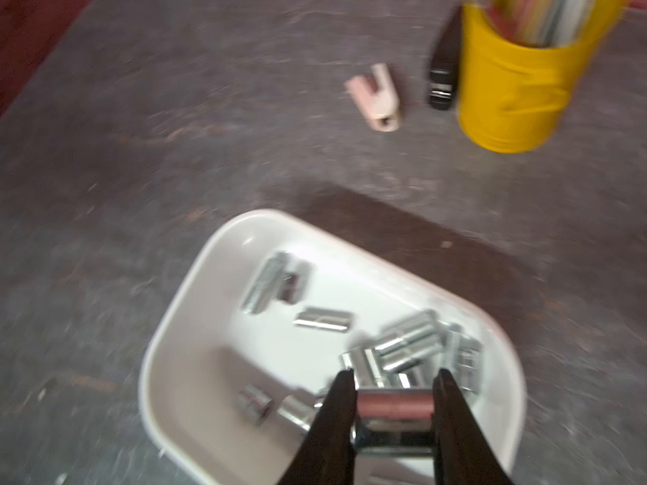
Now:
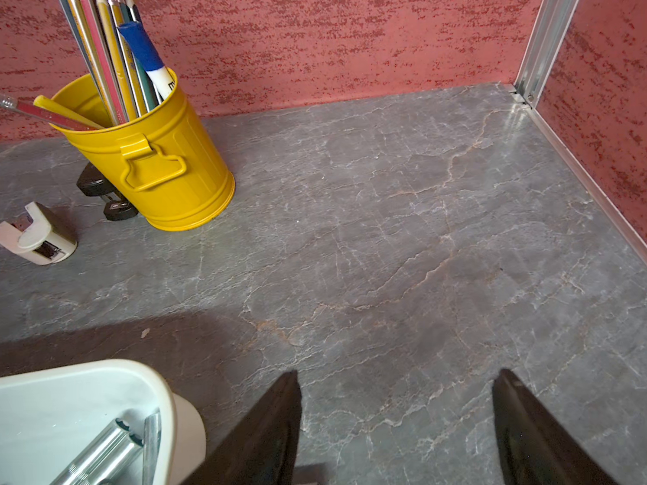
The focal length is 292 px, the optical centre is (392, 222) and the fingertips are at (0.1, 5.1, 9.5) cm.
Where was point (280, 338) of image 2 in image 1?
[567, 330]
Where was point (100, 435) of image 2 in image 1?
[417, 321]
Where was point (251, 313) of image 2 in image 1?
[543, 284]
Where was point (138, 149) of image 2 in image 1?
[543, 80]
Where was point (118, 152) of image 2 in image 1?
[519, 74]
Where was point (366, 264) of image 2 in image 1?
out of view
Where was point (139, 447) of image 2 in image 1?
[441, 349]
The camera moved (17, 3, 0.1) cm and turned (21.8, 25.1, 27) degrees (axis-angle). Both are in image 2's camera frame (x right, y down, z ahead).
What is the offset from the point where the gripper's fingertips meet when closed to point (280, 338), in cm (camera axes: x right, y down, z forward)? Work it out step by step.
In image 1: (567, 330)
Lens distortion: small
Without the rotation = (567, 330) rotated by (-21.8, -25.1, -27) degrees = (492, 374)
Disparity in x = 492 − 280 = 212 px
Pixels from centre = 492 − 392 = 100 px
Depth = (focal length × move right − pixels from centre × move ahead) / disparity = (292 × 17 − 100 × 0.1) / 212 = (4964 − 10) / 212 = 4954 / 212 = 23.4 cm
Right of the camera ≈ -8.9 cm
Down from the camera ≈ 8.7 cm
Offset = (right, down, depth) − fingertips = (-8.9, 8.7, 23.4) − (0.1, 5.1, 9.5) = (-9.0, 3.6, 13.9) cm
Is that point where the fingertips would close? no
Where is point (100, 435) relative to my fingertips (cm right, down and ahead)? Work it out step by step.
In image 1: (417, 321)
Lens distortion: small
Without the rotation = (417, 321) rotated by (-21.8, -25.1, -27) degrees = (366, 476)
Disparity in x = 366 − 100 = 266 px
Pixels from centre = 366 − 392 = -26 px
Depth = (focal length × move right − pixels from centre × move ahead) / disparity = (292 × 17 − (-26) × 0.1) / 266 = (4964 − (-2.6)) / 266 = 4966.6 / 266 = 18.7 cm
Right of the camera ≈ -18.7 cm
Down from the camera ≈ 12.8 cm
Offset = (right, down, depth) − fingertips = (-18.7, 12.8, 18.7) − (0.1, 5.1, 9.5) = (-18.8, 7.7, 9.2) cm
Is that point where the fingertips would close? no
